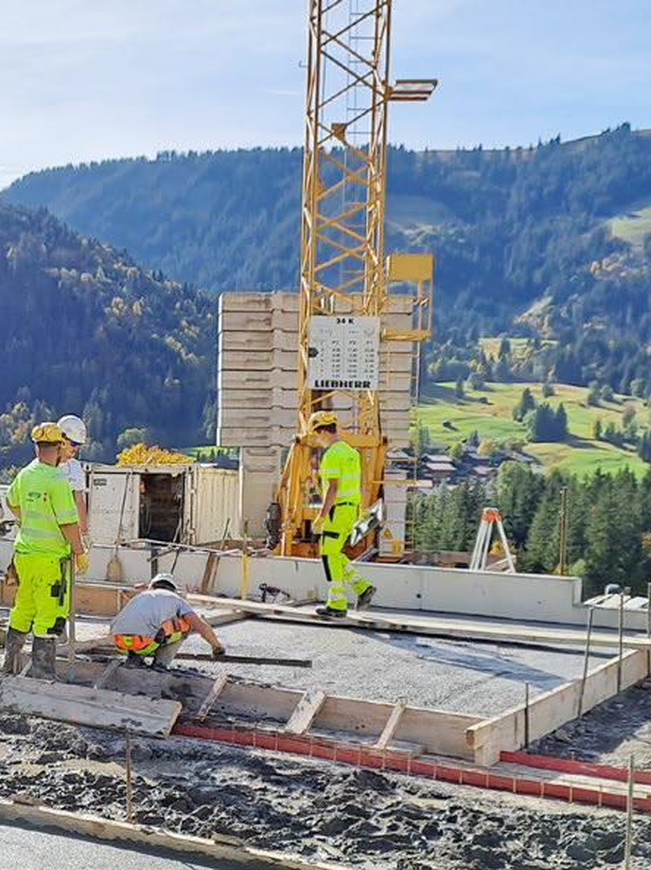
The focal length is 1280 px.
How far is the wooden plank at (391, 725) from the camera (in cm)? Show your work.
Endpoints: (403, 702), (379, 748)
Actual span ≈ 36.5 cm
Span in the image = √((403 - 379)² + (748 - 702)²) = 52 px
Depth = focal length × actual span / span in the image = 1280 × 36.5 / 52 = 898.5 cm
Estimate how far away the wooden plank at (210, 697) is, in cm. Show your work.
Endpoints: (224, 675), (199, 720)
Actual span ≈ 39.4 cm
Span in the image = √((224 - 199)² + (720 - 675)²) = 51 px
Depth = focal length × actual span / span in the image = 1280 × 39.4 / 51 = 988.9 cm
